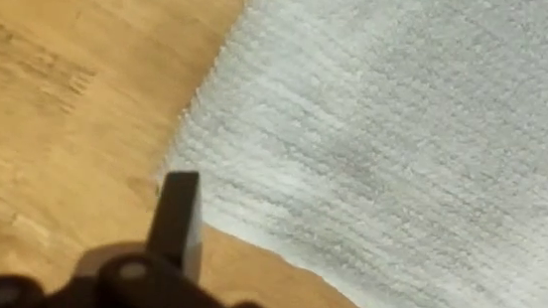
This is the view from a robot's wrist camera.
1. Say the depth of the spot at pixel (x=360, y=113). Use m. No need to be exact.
0.28 metres.
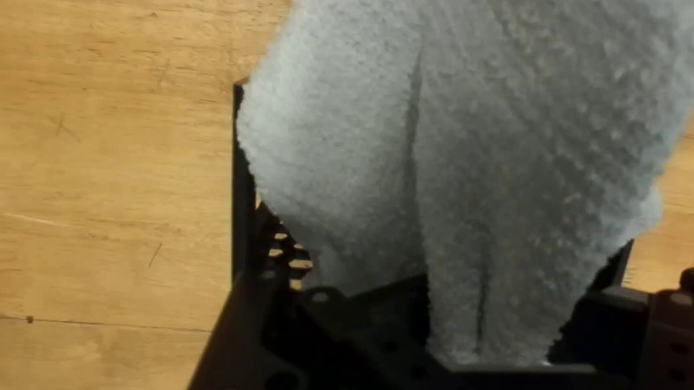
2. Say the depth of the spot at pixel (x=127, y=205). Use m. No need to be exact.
0.30 metres.
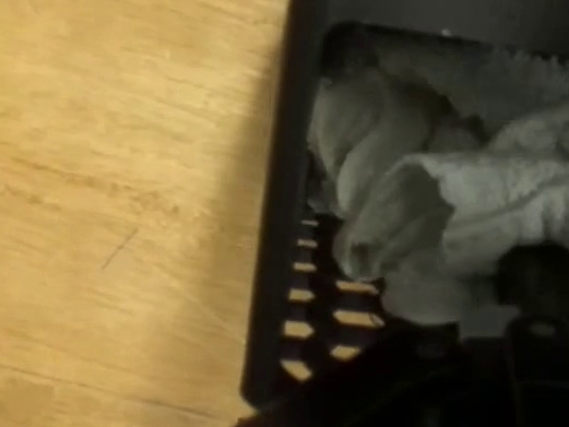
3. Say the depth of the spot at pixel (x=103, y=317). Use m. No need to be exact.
0.28 metres.
